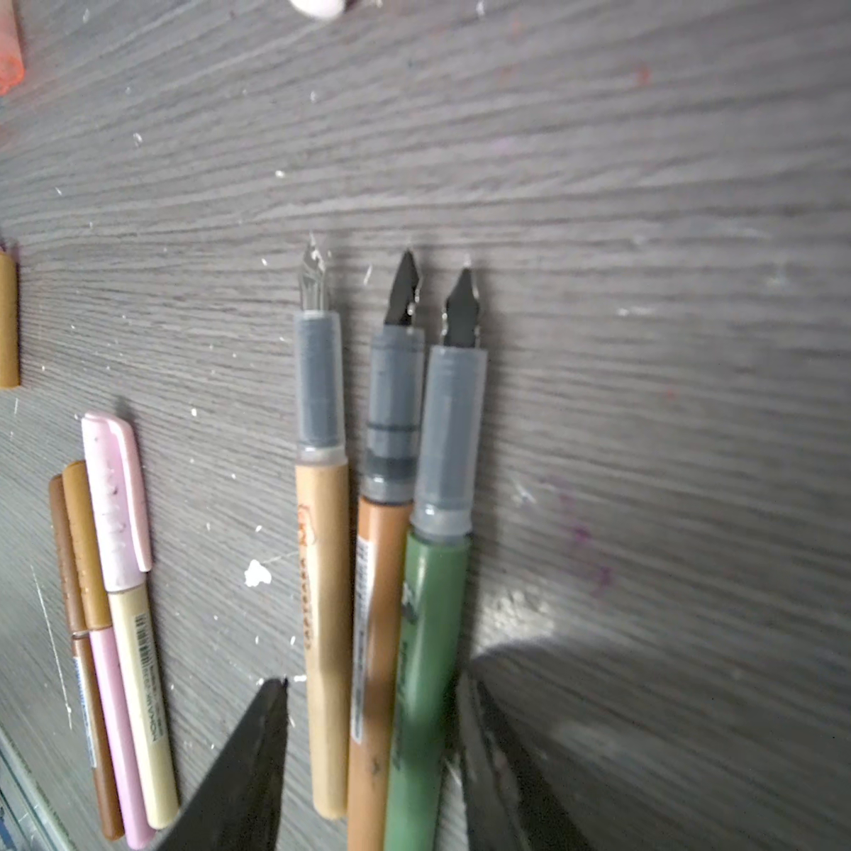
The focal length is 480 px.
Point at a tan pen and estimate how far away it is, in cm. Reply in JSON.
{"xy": [323, 462], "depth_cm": 10.4}
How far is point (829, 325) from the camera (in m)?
0.06
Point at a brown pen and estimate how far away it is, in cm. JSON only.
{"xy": [101, 757], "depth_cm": 18.8}
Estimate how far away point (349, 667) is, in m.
0.11
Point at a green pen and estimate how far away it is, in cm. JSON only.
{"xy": [455, 385], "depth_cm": 8.5}
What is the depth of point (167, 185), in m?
0.14
